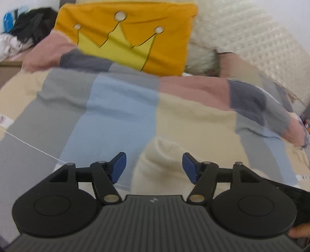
The depth of the patchwork bed cover at (116, 100) is 0.33 m.
The cream textured pillow at (242, 39) lies at roughly 0.57 m from the camera.
The segment joining the patchwork bed cover at (116, 100) and the yellow crown at (124, 40) has a length of 0.30 m.
